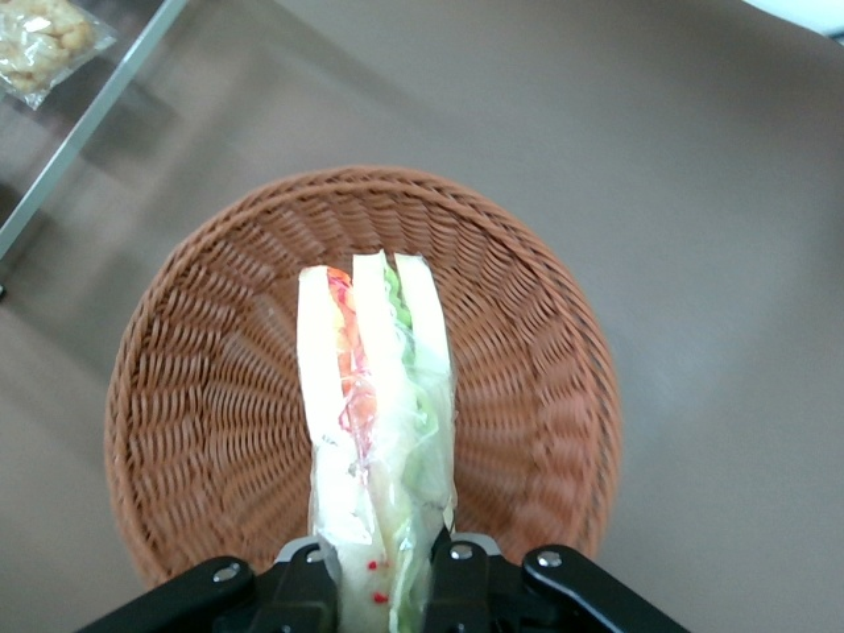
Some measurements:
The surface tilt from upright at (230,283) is 29 degrees.
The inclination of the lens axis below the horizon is 79 degrees.
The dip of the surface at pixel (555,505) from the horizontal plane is 61 degrees.
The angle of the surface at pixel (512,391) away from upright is 87 degrees.
